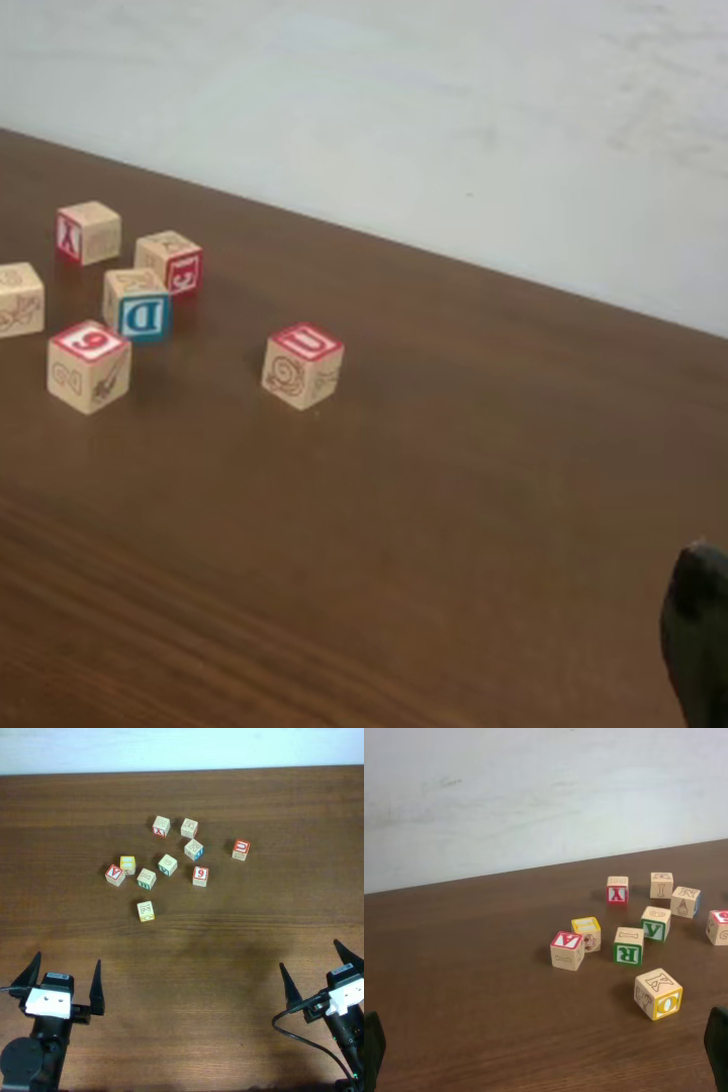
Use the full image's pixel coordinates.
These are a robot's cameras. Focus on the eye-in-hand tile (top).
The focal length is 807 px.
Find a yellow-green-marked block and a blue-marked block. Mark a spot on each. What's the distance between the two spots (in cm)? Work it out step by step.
Yellow-green-marked block: pixel (8, 297), depth ≈ 43.2 cm
Blue-marked block: pixel (137, 305), depth ≈ 44.9 cm
Offset in the image plane ≈ 6.7 cm
Depth offset = 44.9 - 43.2 = 1.7 cm
Distance = √(offset in the image plane² + depth offset²) = √(6.7² + 1.7²) = 6.9 cm
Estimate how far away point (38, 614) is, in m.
0.291
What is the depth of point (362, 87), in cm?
61.6
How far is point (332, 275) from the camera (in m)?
0.574
